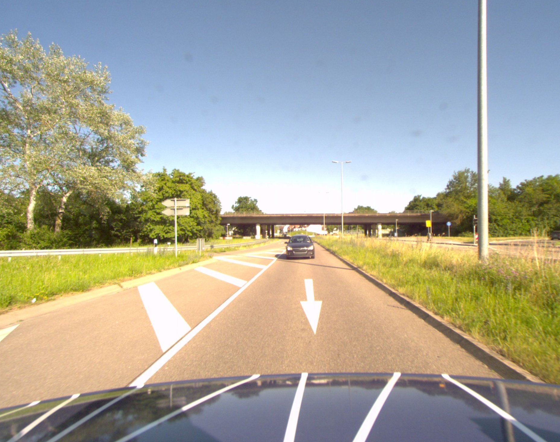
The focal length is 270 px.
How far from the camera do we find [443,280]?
6.32 m

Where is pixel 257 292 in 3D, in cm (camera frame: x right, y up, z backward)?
(-62, -206, -781)

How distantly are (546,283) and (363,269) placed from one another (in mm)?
5993

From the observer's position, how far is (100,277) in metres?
9.25

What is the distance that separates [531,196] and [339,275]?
74.3 metres

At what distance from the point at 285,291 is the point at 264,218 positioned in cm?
7085

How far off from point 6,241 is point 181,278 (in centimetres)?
3496

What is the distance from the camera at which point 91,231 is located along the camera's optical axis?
39597 millimetres

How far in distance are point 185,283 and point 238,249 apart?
2085 cm

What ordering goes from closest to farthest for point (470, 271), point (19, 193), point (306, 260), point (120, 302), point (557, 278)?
point (557, 278) → point (470, 271) → point (120, 302) → point (306, 260) → point (19, 193)

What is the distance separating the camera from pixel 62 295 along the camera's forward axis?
7.28 meters

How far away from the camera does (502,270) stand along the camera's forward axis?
5700mm

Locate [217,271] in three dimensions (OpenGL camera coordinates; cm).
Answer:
(-281, -237, -1278)

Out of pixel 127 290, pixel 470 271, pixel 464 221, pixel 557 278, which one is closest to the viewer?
pixel 557 278

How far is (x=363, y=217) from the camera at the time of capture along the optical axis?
2911 inches

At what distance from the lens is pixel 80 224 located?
39.5 meters

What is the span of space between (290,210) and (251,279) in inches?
2564

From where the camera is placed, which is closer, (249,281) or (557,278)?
(557,278)

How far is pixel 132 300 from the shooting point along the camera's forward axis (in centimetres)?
774

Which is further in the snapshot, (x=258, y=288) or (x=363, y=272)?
(x=363, y=272)

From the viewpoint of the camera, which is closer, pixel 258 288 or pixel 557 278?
pixel 557 278

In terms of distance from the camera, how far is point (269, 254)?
22.3m

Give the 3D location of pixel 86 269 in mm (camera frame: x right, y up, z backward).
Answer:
(-7240, -1893, -11016)
